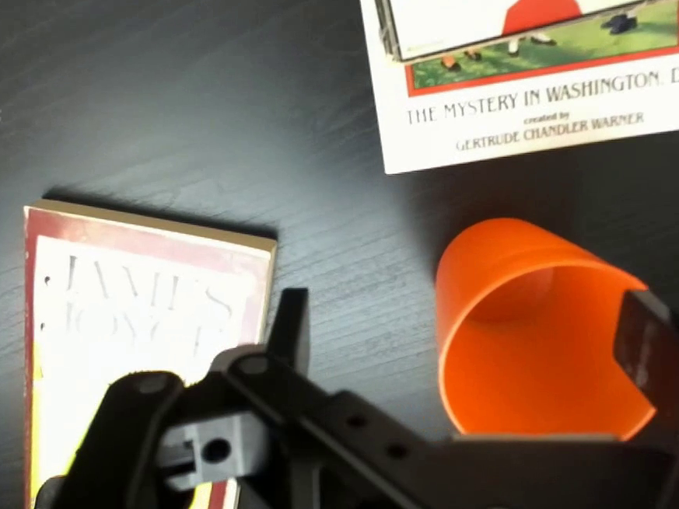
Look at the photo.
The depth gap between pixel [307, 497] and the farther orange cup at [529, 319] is 16.4 cm.
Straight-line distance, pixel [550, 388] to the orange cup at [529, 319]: 4.7 cm.
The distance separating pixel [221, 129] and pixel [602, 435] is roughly 19.6 cm.
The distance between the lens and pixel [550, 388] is 22.1 cm.
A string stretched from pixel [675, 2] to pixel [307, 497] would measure 23.2 cm.
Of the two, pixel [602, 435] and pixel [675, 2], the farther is pixel [675, 2].
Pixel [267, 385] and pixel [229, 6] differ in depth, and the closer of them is pixel [267, 385].
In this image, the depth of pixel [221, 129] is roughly 24.7 cm.
